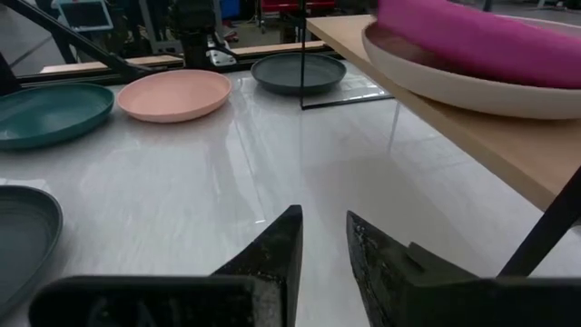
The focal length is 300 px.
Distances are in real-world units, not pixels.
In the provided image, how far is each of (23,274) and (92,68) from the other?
0.536m

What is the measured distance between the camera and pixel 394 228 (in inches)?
12.23

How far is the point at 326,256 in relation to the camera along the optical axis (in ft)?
0.927

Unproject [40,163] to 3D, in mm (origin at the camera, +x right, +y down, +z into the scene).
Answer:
(-343, -2, 394)

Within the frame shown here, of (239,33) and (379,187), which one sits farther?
(239,33)

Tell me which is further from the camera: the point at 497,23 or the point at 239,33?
the point at 239,33

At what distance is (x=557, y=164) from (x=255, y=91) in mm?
495

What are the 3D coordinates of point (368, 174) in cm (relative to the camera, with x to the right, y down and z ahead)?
(10.0, 1.4, 37.8)

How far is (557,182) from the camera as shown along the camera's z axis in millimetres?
138

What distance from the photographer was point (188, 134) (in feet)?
1.478

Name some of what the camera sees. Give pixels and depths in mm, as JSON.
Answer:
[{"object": "beige plate", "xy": [454, 86], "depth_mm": 161}, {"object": "magenta plate", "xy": [472, 41], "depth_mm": 170}]

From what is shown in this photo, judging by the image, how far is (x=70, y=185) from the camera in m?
0.360

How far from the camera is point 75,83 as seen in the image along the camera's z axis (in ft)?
1.923

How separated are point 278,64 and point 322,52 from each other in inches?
6.87

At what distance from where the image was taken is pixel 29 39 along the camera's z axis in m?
2.938

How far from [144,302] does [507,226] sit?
0.378m

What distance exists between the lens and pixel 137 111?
48.6cm

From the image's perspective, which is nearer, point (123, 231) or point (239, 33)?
point (123, 231)
